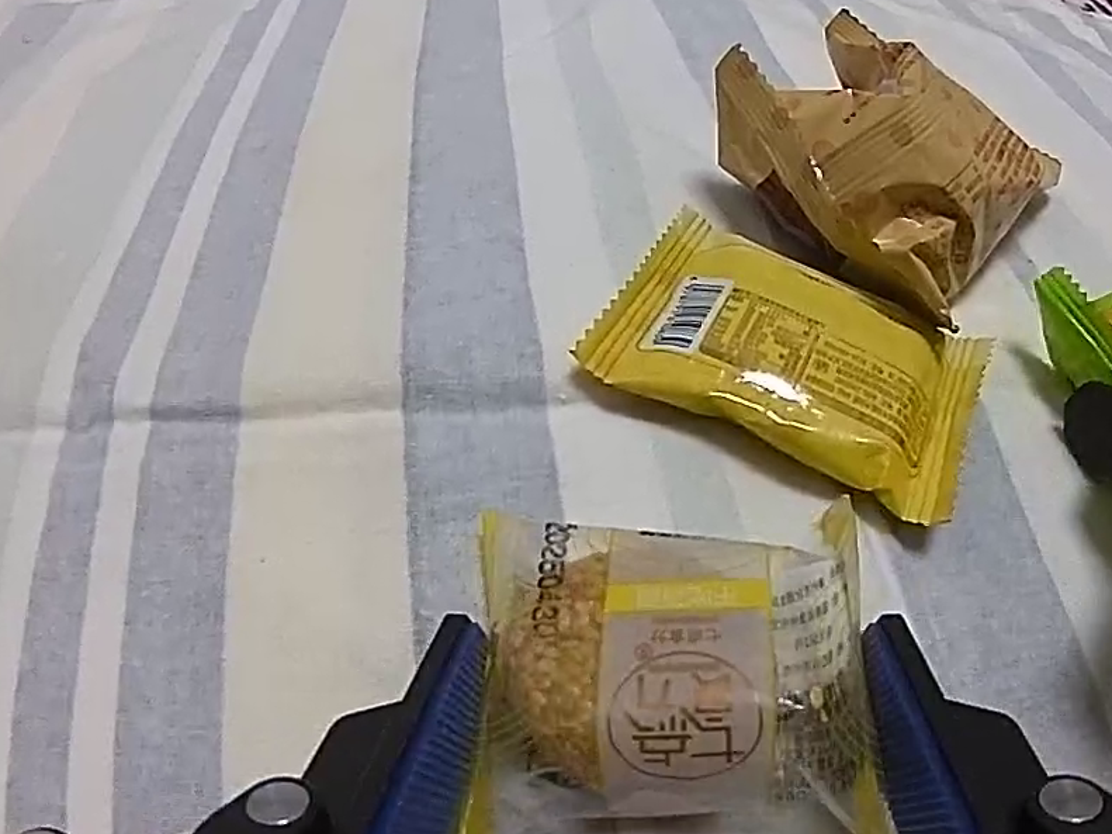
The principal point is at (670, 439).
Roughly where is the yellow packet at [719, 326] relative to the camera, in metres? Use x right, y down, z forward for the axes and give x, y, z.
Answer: (0.010, -0.018, 0.167)
